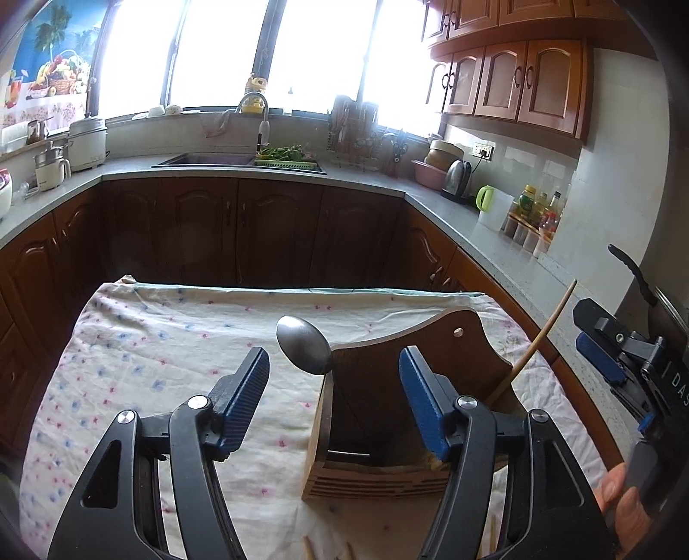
Operator: Let's figure out how wide the metal spoon at pixel (304, 345) is. Tell me briefly.
Robot: About 0.02 m, judging by the image.
Operator: Guess the length of the metal spoon at pixel (304, 345). Tell me briefly.
Robot: 0.04 m, roughly.
Operator: What is the Euclidean distance between the floral cloth at pixel (172, 366) and the metal spoon at pixel (304, 345)? Tell me briefly.
Robot: Around 0.23 m, point to point.
